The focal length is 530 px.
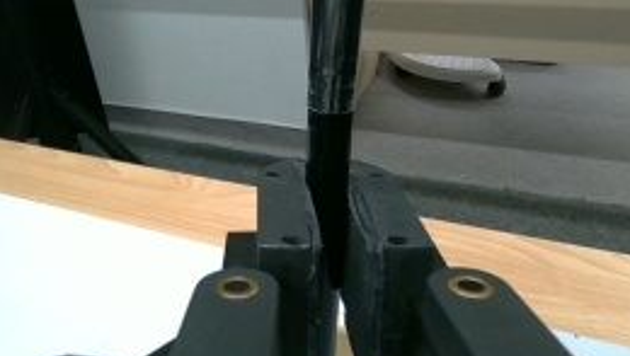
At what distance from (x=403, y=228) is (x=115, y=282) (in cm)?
30.8

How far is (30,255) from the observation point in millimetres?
373

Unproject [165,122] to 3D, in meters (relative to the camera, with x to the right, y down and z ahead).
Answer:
(-0.496, -0.185, 1.717)

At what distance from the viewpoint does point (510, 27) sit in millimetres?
1251

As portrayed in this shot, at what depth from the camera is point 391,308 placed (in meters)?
0.080

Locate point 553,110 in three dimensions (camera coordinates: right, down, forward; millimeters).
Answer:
(757, -217, 1734)

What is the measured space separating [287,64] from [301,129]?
21.1 cm

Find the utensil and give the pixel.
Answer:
(333,27)

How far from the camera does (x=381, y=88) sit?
1.939 meters

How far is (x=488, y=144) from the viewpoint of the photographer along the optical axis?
1598 mm

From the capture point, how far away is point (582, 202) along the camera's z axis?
1366 millimetres

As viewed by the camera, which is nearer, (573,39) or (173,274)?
(173,274)

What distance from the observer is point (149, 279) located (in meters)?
0.346

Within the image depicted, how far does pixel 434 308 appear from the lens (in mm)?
70

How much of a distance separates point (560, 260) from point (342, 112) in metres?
0.327

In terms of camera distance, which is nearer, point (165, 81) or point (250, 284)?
point (250, 284)

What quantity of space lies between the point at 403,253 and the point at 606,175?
155.9 cm
